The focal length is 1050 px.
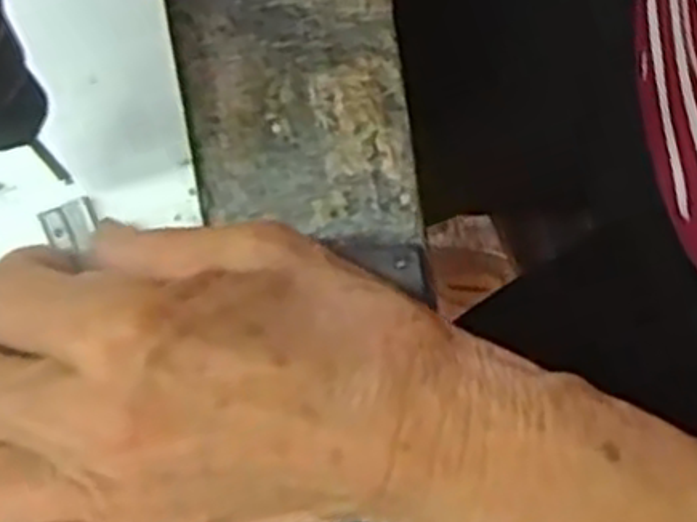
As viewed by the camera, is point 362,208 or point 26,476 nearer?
point 26,476

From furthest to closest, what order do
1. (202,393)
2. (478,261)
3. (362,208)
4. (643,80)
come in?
(478,261)
(643,80)
(362,208)
(202,393)

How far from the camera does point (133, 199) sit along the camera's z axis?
27.8 cm

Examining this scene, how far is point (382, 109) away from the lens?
28.0 centimetres

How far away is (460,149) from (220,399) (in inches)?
11.62

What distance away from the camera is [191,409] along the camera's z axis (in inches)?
8.06

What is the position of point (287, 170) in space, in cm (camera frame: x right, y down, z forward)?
(-1.6, -2.4, 28.0)

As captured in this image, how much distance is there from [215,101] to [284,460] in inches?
4.52

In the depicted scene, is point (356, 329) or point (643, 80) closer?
point (356, 329)

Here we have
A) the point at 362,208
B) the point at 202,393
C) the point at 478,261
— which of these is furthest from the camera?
the point at 478,261

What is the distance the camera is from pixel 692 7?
1.031 ft

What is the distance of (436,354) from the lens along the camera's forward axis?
21.3 cm

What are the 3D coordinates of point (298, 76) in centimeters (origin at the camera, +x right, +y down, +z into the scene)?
(-1.3, -5.0, 28.4)

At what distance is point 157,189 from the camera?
27.7cm

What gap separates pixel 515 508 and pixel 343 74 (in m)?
0.128

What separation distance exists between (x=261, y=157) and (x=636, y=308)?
21.3cm

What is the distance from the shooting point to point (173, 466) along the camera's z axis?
0.210m

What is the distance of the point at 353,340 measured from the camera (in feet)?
0.694

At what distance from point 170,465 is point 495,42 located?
31.4 cm

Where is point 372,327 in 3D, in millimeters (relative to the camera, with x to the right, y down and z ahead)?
(5, 14, 214)

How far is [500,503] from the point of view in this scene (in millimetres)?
213

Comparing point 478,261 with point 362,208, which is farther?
point 478,261

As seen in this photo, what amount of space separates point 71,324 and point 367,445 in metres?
0.063
